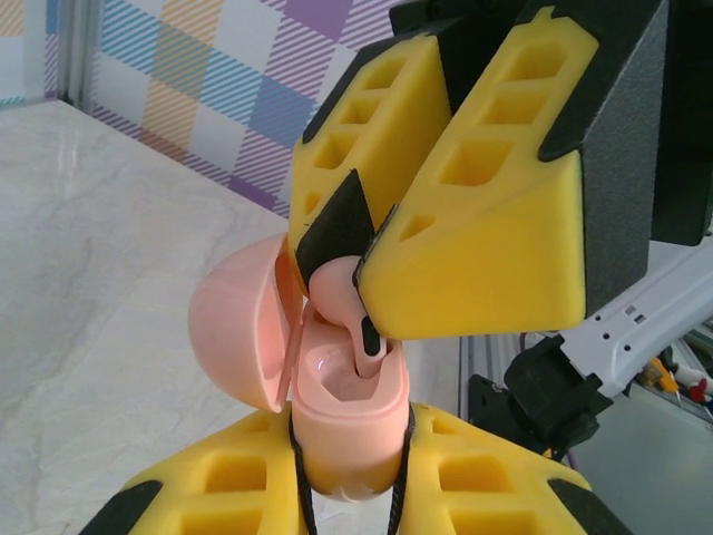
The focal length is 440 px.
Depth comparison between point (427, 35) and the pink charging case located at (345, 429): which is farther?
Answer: Point (427, 35)
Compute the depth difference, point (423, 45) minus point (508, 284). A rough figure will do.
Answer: ~3 centimetres
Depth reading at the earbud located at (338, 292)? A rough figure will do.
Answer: ~8 centimetres
